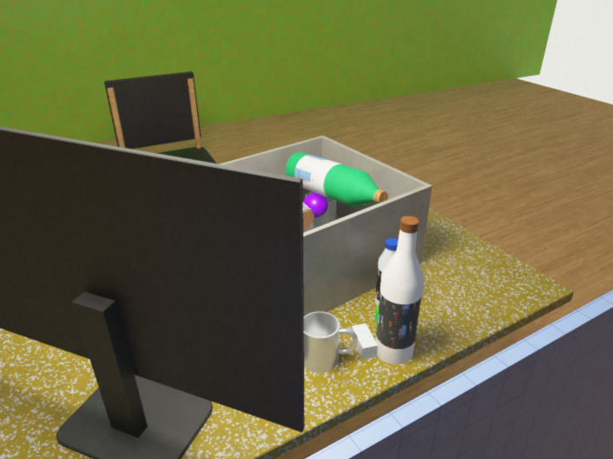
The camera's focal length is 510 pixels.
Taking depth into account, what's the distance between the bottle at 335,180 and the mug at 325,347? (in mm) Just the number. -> 426
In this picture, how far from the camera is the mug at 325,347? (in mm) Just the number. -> 928
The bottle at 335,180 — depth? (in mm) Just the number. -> 1193
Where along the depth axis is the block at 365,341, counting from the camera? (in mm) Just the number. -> 989
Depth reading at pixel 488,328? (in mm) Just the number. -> 1068
